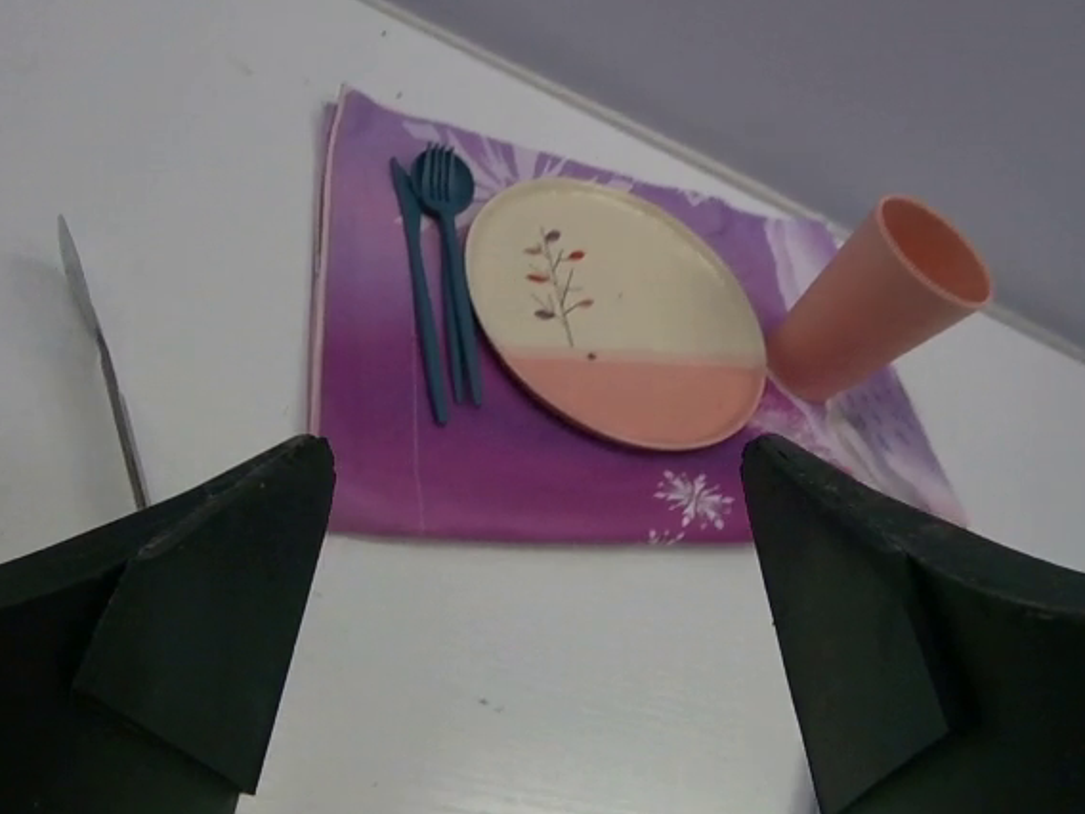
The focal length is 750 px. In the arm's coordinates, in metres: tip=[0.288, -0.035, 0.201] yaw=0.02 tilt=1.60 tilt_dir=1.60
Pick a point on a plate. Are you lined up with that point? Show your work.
Plate: at (606, 306)
Spot straight below the gripper: (336, 713)
Error right in the picture ≈ 0.113 m
Error up in the picture ≈ 0.246 m
Picture right, in the arm's axes = (cos(yaw), sin(yaw)) = (cos(0.02), sin(0.02)) = (1.000, 0.020)
Picture up, in the arm's axes = (-sin(yaw), cos(yaw)) = (-0.020, 1.000)
Move = error right × picture right + error up × picture up = 0.113 × (1.000, 0.020) + 0.246 × (-0.020, 1.000) = (0.108, 0.248) m
Target = tip + move = (0.288, -0.035) + (0.108, 0.248) = (0.396, 0.213) m
Length of the move = √(0.108² + 0.248²) = 0.270 m
Lined up (within 0.02 m)? 0.270 ≥ 0.02, so no
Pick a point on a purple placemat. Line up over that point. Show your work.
Purple placemat: at (509, 472)
Spot straight below the gripper: (336, 713)
Error right in the picture ≈ 0.058 m
Error up in the picture ≈ 0.115 m
Picture right, in the arm's axes = (cos(yaw), sin(yaw)) = (cos(0.02), sin(0.02)) = (1.000, 0.020)
Picture up, in the arm's axes = (-sin(yaw), cos(yaw)) = (-0.020, 1.000)
Move = error right × picture right + error up × picture up = 0.058 × (1.000, 0.020) + 0.115 × (-0.020, 1.000) = (0.056, 0.116) m
Target = tip + move = (0.288, -0.035) + (0.056, 0.116) = (0.344, 0.081) m
Length of the move = √(0.056² + 0.116²) = 0.129 m
Lined up to begin with (within 0.02 m)? 0.129 ≥ 0.02, so no
